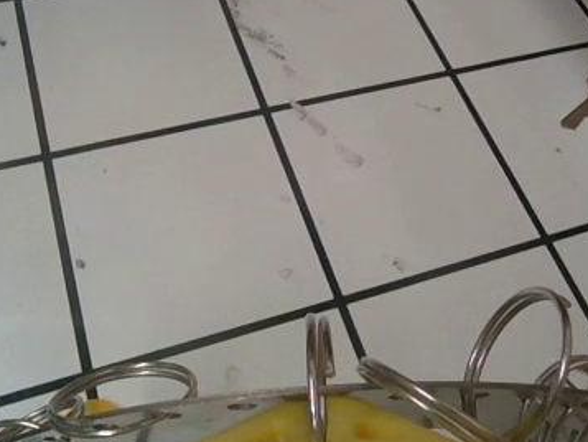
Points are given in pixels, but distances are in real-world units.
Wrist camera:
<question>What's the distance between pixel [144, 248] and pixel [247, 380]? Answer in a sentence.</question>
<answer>The actual distance between pixel [144, 248] and pixel [247, 380] is close to 6.8 centimeters.</answer>
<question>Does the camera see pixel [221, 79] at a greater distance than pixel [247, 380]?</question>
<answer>Yes.</answer>
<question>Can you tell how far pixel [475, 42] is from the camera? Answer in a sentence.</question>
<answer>The camera is separated from pixel [475, 42] by 34.3 centimeters.</answer>
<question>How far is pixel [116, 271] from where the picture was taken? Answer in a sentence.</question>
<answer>As far as I can tell, pixel [116, 271] is 26.1 centimeters from the camera.</answer>
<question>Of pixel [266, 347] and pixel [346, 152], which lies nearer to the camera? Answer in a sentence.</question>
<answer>Checking pixel [266, 347] against pixel [346, 152], the one with less depth is pixel [266, 347].</answer>
